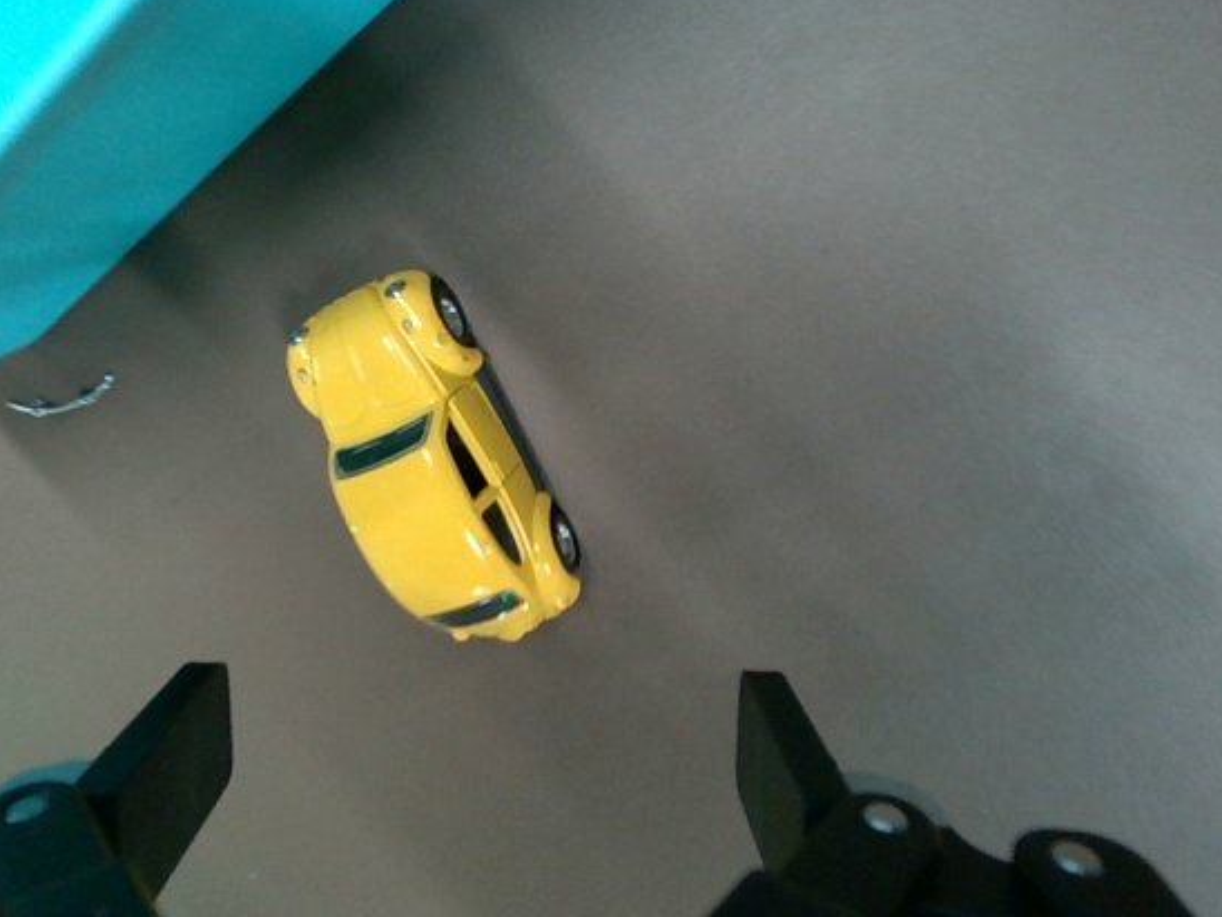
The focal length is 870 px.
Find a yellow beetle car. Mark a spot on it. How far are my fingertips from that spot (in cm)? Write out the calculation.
Where the fingertips would meet: at (485, 718), depth ≈ 16.4 cm
Yellow beetle car: at (456, 520), depth ≈ 21.2 cm
Ahead = object depth − fingertip depth = 21.2 − 16.4 = 4.8 cm
Right of the fingertips ≈ -1.0 cm
Down from the fingertips ≈ -3.0 cm
Total distance = √(ahead² + right² + down²) = √(4.8² + (-1.0)² + (-3.0)²) = 5.7 cm
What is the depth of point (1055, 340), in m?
0.202
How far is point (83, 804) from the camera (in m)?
0.107
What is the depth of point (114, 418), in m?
0.270
